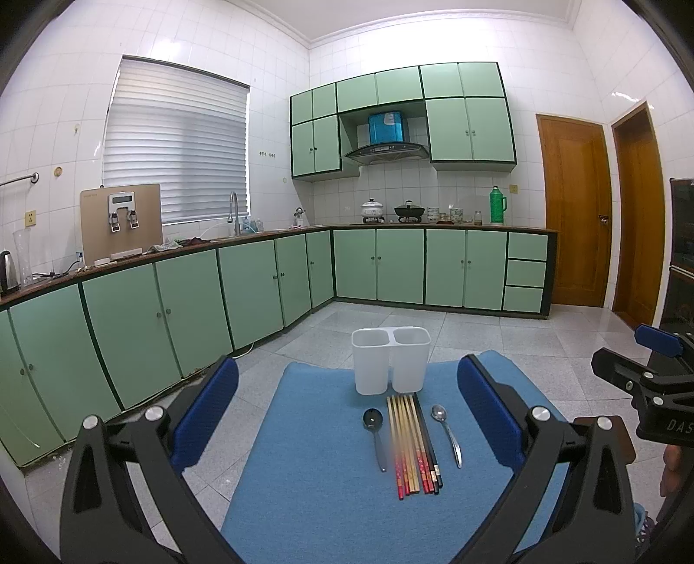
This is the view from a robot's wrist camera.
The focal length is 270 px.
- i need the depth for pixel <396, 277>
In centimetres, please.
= 248.4
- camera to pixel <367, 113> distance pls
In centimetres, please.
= 238.4
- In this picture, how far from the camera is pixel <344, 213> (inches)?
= 124.3
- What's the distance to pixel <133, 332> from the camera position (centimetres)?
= 99.4
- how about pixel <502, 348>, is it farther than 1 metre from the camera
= yes
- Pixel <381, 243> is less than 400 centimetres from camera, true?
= yes
